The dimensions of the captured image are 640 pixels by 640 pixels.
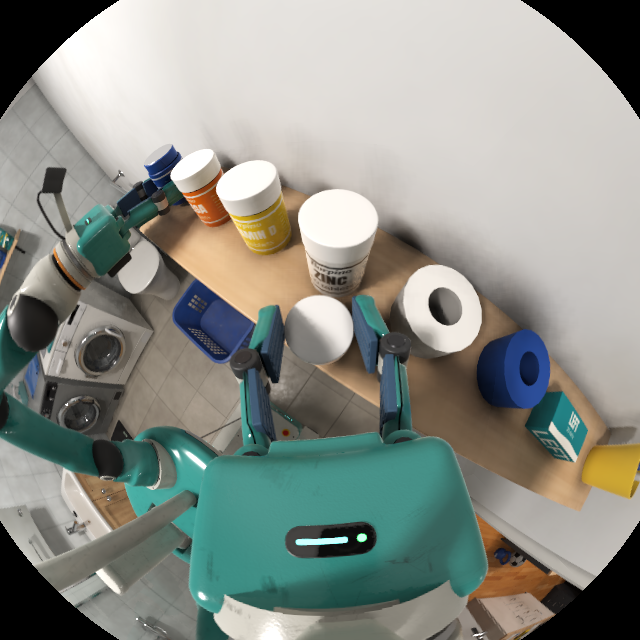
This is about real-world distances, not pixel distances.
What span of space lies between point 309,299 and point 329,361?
4.3 centimetres

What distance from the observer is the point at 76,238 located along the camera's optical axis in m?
0.12

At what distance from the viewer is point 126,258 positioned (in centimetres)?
18.9

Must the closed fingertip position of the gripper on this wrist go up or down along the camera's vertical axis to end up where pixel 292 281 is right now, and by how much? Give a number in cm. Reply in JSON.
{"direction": "up", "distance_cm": 3.8}

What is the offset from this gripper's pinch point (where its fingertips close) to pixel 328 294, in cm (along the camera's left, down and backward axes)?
(-0.8, -2.5, -4.5)

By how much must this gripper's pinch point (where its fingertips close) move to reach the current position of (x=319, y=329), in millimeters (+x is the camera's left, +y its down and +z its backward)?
(-1, 1, -9)

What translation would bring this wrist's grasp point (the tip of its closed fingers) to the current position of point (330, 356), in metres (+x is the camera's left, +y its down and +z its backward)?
(-0.007, 0.018, -0.004)

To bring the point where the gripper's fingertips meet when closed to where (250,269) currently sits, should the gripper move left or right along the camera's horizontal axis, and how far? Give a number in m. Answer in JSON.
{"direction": "left", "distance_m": 0.062}

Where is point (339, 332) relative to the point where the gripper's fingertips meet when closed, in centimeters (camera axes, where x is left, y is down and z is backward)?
(-1.3, 0.3, -0.8)

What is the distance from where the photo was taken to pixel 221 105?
0.14 metres

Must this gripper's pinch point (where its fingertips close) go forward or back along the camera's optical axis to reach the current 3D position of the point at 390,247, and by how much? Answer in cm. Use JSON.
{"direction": "forward", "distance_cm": 5.9}

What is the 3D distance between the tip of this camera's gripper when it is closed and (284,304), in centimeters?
5.9

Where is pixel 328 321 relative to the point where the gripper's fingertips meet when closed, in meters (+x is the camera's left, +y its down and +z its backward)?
(-0.006, -0.004, -0.010)

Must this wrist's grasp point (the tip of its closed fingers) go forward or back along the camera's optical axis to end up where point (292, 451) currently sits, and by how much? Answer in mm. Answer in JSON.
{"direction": "back", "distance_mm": 81}

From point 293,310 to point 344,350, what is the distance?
4.2cm

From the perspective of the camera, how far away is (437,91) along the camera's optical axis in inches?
2.51

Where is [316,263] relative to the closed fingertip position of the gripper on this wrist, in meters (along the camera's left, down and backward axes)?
(0.001, -0.040, -0.003)

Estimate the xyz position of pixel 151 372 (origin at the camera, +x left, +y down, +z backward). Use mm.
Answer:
(1382, 431, -1478)

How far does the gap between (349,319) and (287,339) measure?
42mm

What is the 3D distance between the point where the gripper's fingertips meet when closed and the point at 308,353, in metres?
0.02
